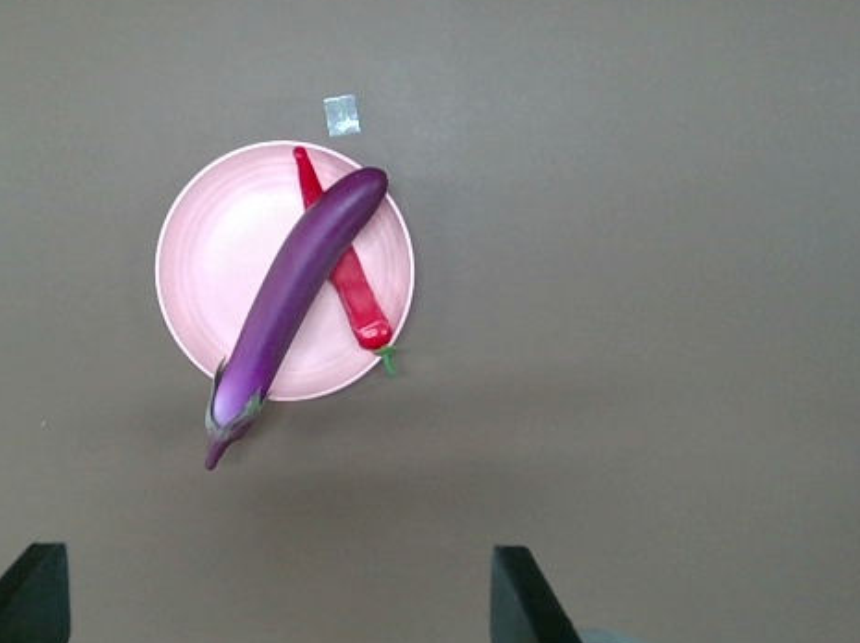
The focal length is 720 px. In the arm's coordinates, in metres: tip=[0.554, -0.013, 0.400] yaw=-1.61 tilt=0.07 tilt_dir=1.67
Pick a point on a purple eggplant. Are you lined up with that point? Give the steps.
Purple eggplant: pixel (331, 222)
Where the gripper would land: (349, 325)
Error right in the image ~ -0.010 m
Error up in the image ~ 0.077 m
Image right, in the arm's axes = (cos(yaw), sin(yaw)) = (cos(-1.61), sin(-1.61)) = (-0.039, -0.999)
Image up, in the arm's axes = (-sin(yaw), cos(yaw)) = (0.999, -0.039)
Move = error right * image right + error up * image up = -0.010 * (-0.039, -0.999) + 0.077 * (0.999, -0.039) = (0.077, 0.007) m
Goal = tip + move = (0.554, -0.013) + (0.077, 0.007) = (0.631, -0.006) m
Distance to move = sqrt(0.077**2 + 0.007**2) = 0.077 m
Lined up (within 0.02 m)? 0.077 >= 0.02, so no
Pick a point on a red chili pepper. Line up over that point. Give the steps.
Red chili pepper: pixel (365, 315)
Where the gripper would land: (349, 325)
Error right in the image ~ 0.013 m
Error up in the image ~ 0.009 m
Image right, in the arm's axes = (cos(yaw), sin(yaw)) = (cos(-1.61), sin(-1.61)) = (-0.039, -0.999)
Image up, in the arm's axes = (-sin(yaw), cos(yaw)) = (0.999, -0.039)
Move = error right * image right + error up * image up = 0.013 * (-0.039, -0.999) + 0.009 * (0.999, -0.039) = (0.008, -0.013) m
Goal = tip + move = (0.554, -0.013) + (0.008, -0.013) = (0.562, -0.026) m
Distance to move = sqrt(0.008**2 + (-0.013)**2) = 0.015 m
Lined up before the move (within 0.02 m)? 0.015 < 0.02, so yes
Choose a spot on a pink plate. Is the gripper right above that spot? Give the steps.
Pink plate: pixel (224, 228)
Where the gripper would land: (349, 325)
Error right in the image ~ -0.098 m
Error up in the image ~ 0.073 m
Image right, in the arm's axes = (cos(yaw), sin(yaw)) = (cos(-1.61), sin(-1.61)) = (-0.039, -0.999)
Image up, in the arm's axes = (-sin(yaw), cos(yaw)) = (0.999, -0.039)
Move = error right * image right + error up * image up = -0.098 * (-0.039, -0.999) + 0.073 * (0.999, -0.039) = (0.077, 0.095) m
Goal = tip + move = (0.554, -0.013) + (0.077, 0.095) = (0.631, 0.082) m
Distance to move = sqrt(0.077**2 + 0.095**2) = 0.122 m
Lined up (within 0.02 m)? 0.122 >= 0.02, so no
